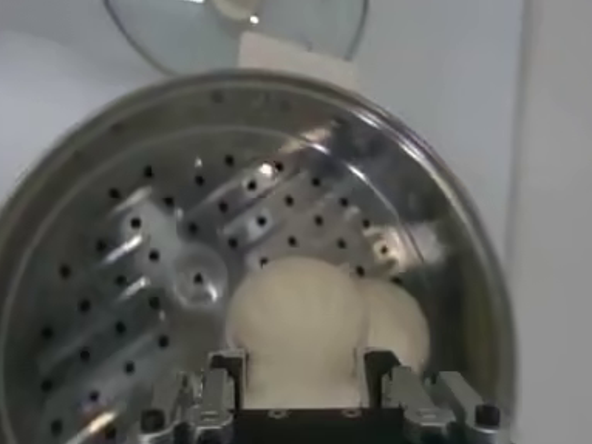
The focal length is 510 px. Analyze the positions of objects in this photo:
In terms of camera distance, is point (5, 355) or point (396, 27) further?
point (396, 27)

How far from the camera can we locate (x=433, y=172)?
0.32m

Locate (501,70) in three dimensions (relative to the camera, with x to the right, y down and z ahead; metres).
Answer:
(0.251, -0.185, 0.638)

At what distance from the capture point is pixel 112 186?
1.039ft

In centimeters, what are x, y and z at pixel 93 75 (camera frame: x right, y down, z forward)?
(-18.9, -13.7, 47.3)

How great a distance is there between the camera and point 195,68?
1.652 ft

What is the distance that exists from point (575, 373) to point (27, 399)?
519 millimetres

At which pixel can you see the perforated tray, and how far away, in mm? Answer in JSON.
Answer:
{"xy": [113, 307], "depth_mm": 306}

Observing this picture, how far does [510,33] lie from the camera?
2.143 ft

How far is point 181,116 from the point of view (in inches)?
12.42

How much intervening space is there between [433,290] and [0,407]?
0.886 feet

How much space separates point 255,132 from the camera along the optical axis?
34.9 centimetres

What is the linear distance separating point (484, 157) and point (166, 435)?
548mm

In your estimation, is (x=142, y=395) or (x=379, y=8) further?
(x=379, y=8)

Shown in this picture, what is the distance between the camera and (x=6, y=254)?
0.810ft

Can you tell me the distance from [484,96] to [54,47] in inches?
18.67

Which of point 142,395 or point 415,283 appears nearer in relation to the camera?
point 142,395

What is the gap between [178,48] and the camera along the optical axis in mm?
502
